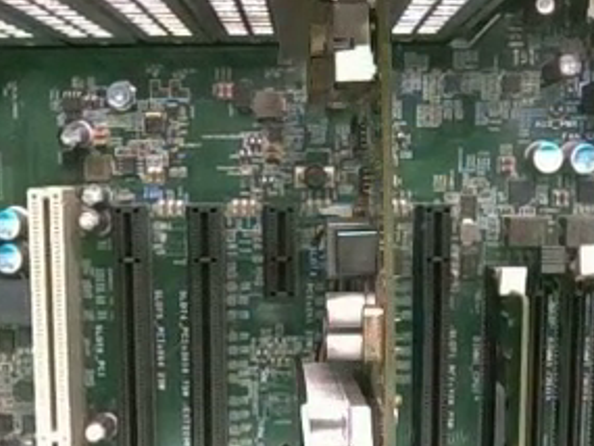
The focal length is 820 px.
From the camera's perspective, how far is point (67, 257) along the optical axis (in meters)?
0.217

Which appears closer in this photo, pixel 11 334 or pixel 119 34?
pixel 119 34

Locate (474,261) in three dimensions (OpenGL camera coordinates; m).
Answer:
(0.048, -0.011, -0.225)

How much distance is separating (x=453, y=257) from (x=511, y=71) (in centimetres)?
5.2

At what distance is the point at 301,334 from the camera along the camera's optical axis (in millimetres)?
227

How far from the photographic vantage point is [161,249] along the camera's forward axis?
0.742 ft

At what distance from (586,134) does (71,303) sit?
0.479 feet

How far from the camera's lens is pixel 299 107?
0.734 feet

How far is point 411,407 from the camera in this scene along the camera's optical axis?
226 millimetres

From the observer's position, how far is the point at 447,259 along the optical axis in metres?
0.220

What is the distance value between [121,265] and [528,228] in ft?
0.358

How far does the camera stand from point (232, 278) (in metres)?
0.226

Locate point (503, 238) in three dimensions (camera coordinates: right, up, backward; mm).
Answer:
(56, -4, -225)

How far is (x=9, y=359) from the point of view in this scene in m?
0.228

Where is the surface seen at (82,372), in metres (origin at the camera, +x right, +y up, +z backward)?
(-0.060, -0.042, -0.227)

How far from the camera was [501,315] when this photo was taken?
21.7 cm

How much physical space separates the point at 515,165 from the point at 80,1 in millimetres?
122

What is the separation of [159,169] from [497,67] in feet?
0.312

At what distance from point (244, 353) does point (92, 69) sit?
88 millimetres

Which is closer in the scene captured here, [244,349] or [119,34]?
[119,34]
